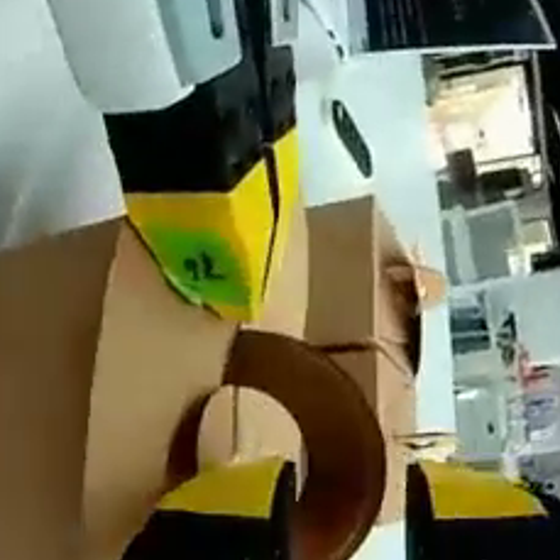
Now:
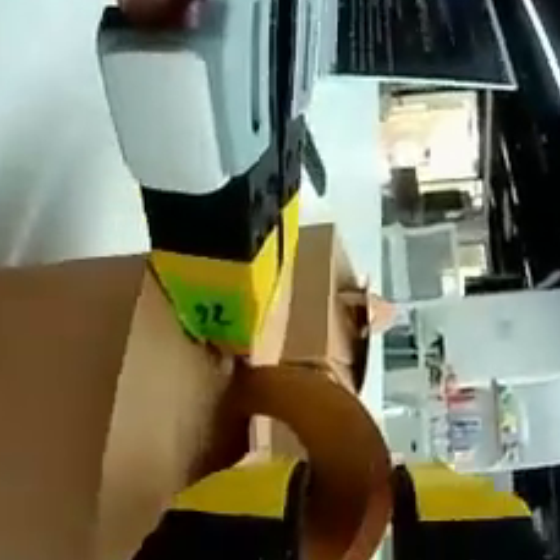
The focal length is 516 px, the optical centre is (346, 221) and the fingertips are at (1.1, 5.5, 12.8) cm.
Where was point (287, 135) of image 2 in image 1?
[268, 61]
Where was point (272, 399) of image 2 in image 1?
[270, 375]
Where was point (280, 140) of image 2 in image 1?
[258, 63]
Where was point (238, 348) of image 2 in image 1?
[236, 310]
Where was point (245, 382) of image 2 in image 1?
[244, 354]
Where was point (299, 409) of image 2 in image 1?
[294, 386]
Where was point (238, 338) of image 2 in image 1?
[234, 297]
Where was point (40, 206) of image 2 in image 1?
[37, 193]
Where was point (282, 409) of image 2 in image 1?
[279, 387]
